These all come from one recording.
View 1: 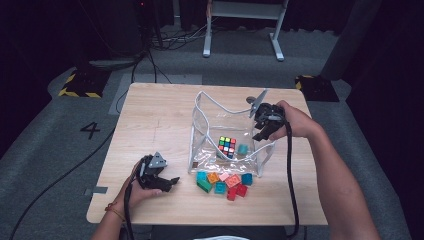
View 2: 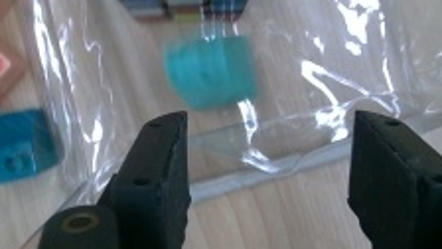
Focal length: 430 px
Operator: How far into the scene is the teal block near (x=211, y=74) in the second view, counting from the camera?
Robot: 21.9cm
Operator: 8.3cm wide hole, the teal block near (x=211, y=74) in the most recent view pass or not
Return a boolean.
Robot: True
